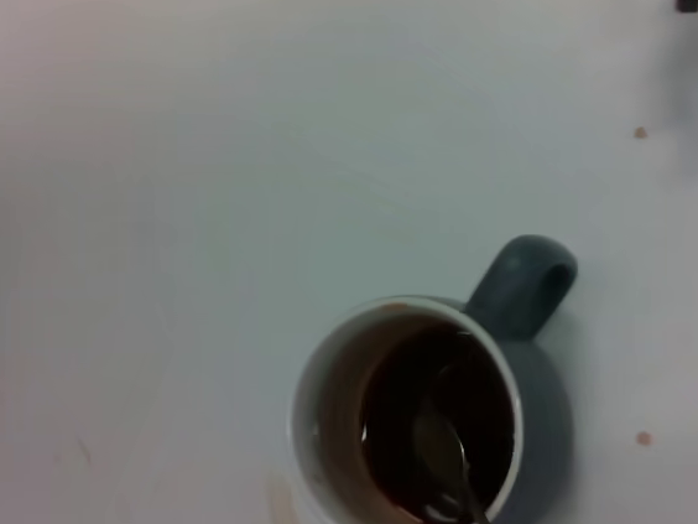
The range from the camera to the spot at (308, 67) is 0.376 metres.
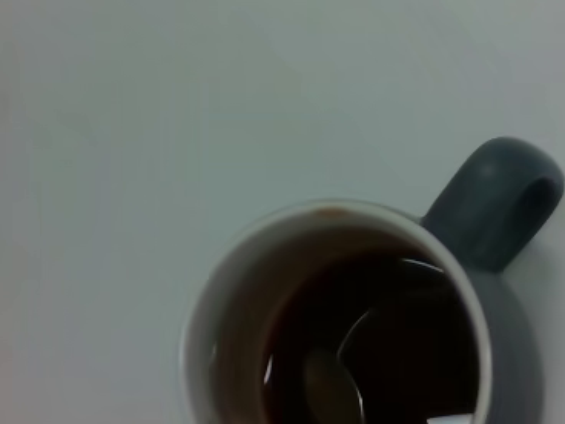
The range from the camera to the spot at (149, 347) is 0.337 metres.
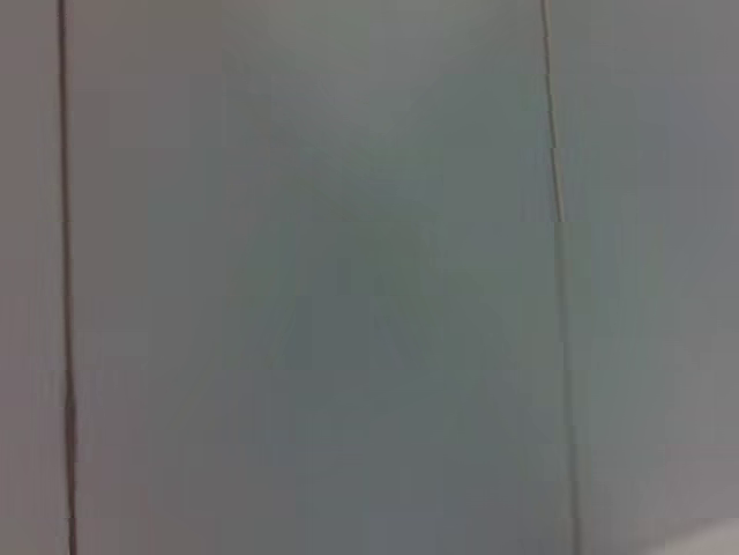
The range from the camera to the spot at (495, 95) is 0.572 metres.
